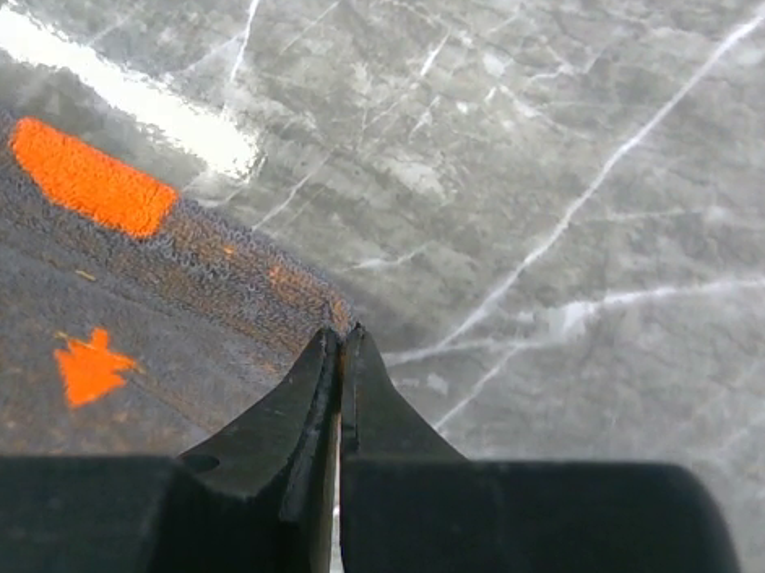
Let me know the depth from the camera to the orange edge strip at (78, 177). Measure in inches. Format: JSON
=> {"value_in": 8.0}
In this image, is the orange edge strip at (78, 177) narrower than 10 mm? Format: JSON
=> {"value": false}
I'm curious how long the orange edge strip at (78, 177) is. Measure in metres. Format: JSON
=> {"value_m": 0.053}
